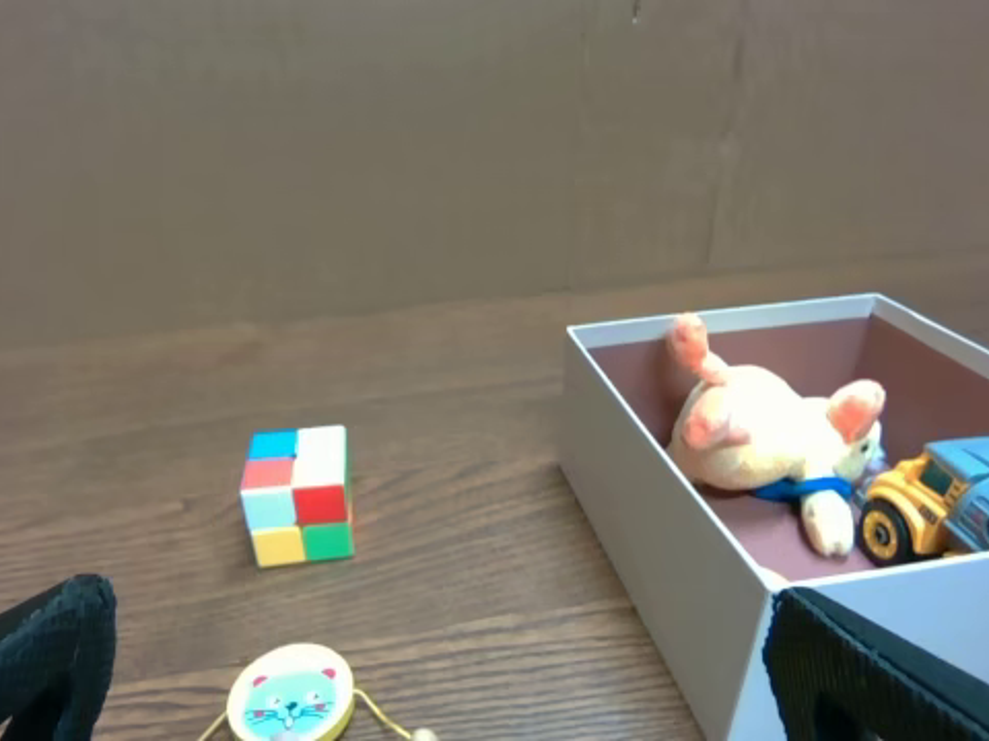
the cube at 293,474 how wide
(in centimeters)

5.0 centimeters.

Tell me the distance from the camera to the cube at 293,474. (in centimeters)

32.2 centimeters.

